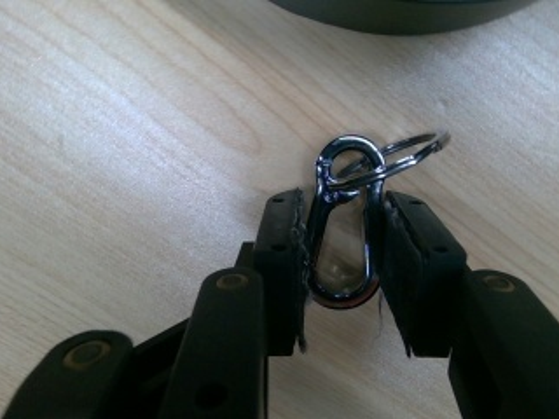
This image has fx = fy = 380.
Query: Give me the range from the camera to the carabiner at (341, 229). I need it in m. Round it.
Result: around 0.09 meters
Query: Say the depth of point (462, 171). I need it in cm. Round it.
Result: around 10 centimeters
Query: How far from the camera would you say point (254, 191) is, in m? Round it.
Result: around 0.11 meters
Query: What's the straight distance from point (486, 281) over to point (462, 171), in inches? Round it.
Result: around 2 inches
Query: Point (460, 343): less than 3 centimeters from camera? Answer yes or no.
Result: no
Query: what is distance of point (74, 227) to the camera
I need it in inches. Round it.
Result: around 5 inches
